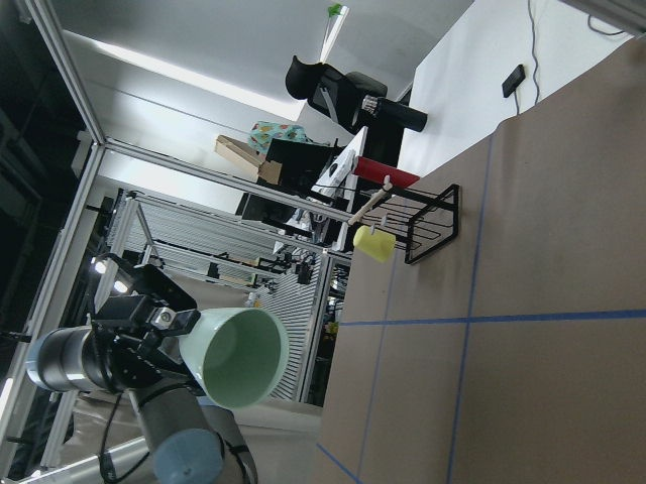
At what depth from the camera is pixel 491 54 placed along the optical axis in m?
1.310

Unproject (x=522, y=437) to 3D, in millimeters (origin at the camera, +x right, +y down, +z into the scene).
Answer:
(287, 285, 671)

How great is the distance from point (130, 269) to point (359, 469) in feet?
2.917

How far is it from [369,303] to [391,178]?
41.5 centimetres

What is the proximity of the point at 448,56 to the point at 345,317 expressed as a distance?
96.7 cm

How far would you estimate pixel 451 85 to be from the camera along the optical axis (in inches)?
59.73

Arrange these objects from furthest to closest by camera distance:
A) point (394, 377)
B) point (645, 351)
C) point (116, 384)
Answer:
point (394, 377), point (645, 351), point (116, 384)

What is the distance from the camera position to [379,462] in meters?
1.080

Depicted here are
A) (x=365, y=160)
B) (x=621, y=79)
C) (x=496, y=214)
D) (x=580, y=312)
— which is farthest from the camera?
(x=365, y=160)

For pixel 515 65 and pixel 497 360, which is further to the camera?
pixel 515 65

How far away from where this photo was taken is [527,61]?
112.5 centimetres

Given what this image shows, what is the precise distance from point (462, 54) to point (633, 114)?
0.968 meters

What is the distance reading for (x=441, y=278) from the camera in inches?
40.37

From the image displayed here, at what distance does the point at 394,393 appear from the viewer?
1100 millimetres

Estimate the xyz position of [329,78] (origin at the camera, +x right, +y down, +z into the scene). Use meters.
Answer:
(0.043, -1.109, 3.178)

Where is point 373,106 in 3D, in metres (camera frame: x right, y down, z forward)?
(0.178, -0.471, 1.635)

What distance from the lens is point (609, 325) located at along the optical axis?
58.1 centimetres

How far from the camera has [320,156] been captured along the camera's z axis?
245.0cm

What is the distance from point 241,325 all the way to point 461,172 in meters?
0.790

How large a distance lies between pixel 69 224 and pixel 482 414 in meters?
1.287

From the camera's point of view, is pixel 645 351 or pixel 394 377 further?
pixel 394 377

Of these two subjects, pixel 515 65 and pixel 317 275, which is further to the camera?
pixel 317 275

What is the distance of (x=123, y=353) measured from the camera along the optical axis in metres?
0.481
